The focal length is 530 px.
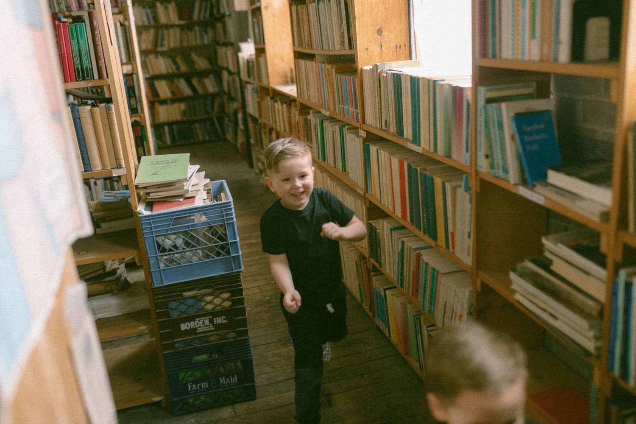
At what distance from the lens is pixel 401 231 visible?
2.58 meters

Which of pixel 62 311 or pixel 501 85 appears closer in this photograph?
pixel 62 311

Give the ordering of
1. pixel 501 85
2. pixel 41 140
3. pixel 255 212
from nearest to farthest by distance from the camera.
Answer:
pixel 41 140
pixel 501 85
pixel 255 212

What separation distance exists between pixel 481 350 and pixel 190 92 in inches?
323

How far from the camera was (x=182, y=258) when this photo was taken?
221 centimetres

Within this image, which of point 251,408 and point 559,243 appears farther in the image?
point 251,408

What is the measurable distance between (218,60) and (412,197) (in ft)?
23.4

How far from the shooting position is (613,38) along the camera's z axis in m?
1.28

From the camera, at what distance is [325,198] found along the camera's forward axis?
86.9 inches

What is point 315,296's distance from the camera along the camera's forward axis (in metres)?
2.18

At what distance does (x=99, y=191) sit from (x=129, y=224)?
6.17ft

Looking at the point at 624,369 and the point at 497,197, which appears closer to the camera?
the point at 624,369

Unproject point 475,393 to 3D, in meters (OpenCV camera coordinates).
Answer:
(0.35, 0.40, 1.17)

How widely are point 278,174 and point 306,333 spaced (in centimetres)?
66

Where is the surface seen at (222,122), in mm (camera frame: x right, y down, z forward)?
(-1658, -1555, 9109)

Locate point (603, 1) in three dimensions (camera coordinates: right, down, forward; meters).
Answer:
(0.70, -0.51, 1.28)

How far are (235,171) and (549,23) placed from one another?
19.3ft

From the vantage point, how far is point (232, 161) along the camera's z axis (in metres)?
7.52

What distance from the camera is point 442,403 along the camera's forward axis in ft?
4.06

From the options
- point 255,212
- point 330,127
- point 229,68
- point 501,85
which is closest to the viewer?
point 501,85

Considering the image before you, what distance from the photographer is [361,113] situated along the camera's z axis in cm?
277

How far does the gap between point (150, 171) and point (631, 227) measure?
1.91 metres

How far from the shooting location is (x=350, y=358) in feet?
8.92
